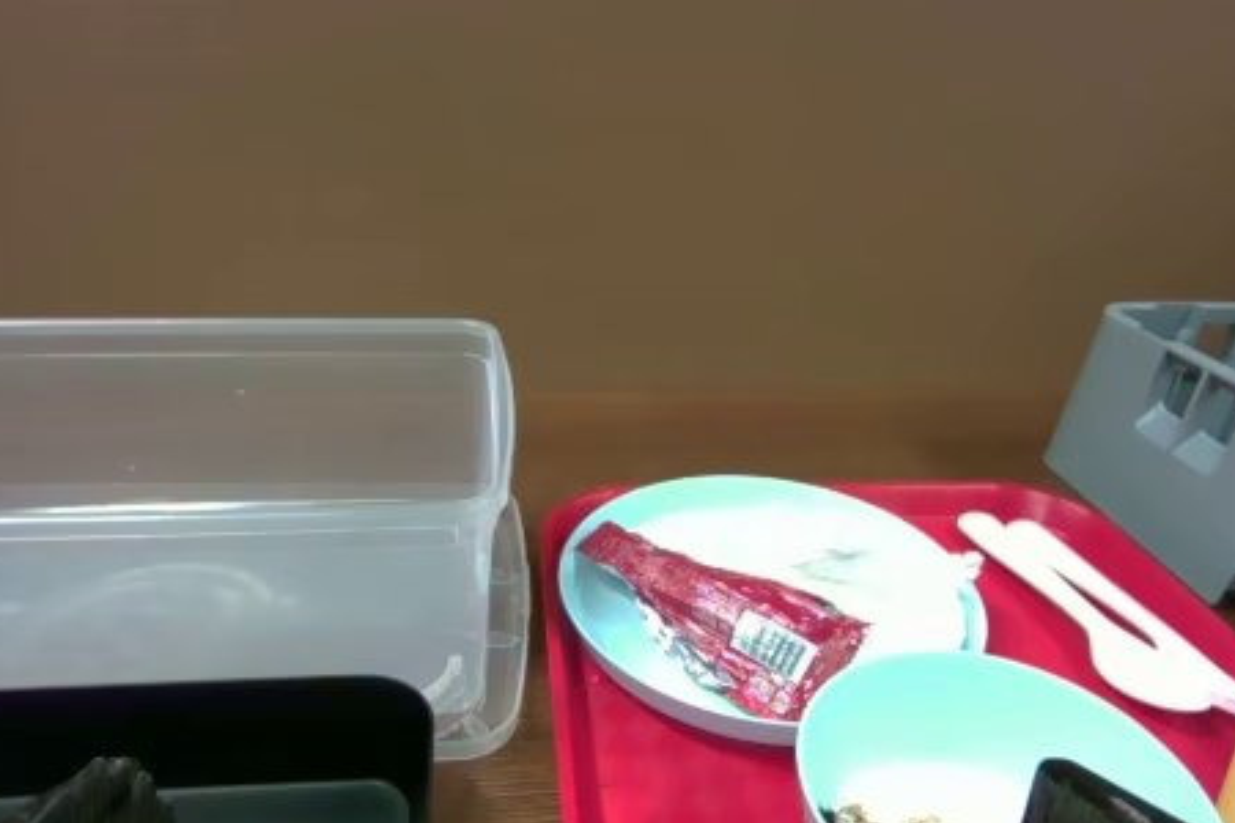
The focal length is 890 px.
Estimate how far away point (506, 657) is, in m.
0.359
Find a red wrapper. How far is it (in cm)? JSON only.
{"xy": [769, 640], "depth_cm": 35.0}
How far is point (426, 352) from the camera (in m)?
0.429
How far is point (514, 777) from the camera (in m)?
0.321
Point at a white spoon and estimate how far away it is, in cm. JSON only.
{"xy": [1134, 668], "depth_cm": 37.0}
